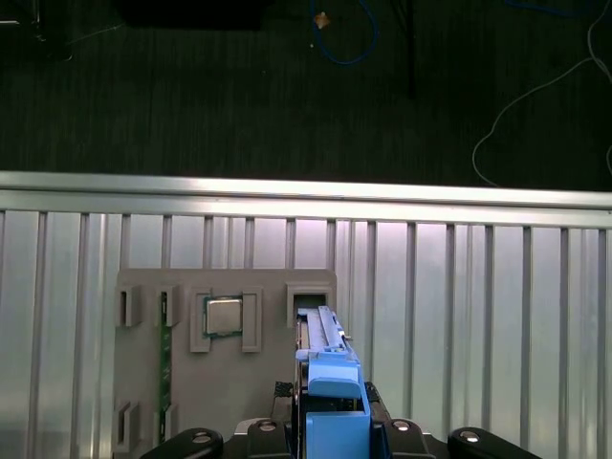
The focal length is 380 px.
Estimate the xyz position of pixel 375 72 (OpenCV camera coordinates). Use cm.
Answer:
(22.1, -51.7, 120.5)

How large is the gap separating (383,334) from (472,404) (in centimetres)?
11.4

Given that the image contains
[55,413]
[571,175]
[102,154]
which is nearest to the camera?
[55,413]

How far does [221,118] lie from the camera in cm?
117.6

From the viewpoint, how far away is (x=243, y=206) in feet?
1.20

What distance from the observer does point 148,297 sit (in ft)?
1.15

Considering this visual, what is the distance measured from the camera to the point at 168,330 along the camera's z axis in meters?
0.34

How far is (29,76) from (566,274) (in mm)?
1458

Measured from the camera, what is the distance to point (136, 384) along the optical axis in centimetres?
35.0

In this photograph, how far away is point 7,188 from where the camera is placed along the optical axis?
0.36 metres

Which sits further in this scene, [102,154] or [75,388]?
[102,154]

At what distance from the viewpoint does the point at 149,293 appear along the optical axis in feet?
1.15

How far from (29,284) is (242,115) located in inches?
36.50

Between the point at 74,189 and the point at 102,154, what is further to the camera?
the point at 102,154

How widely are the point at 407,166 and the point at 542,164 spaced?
0.46 metres

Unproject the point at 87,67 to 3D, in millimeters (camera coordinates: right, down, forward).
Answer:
(-680, -517, 1162)

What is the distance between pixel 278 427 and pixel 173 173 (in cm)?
115.6

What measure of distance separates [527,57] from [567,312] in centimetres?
118.2

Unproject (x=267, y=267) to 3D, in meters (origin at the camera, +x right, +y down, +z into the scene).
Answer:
(-0.037, 0.032, 0.364)

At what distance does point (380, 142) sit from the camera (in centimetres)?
119.8

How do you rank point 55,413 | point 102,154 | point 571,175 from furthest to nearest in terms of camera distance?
point 571,175 → point 102,154 → point 55,413

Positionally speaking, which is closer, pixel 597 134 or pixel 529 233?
pixel 529 233

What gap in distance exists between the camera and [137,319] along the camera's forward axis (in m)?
0.34
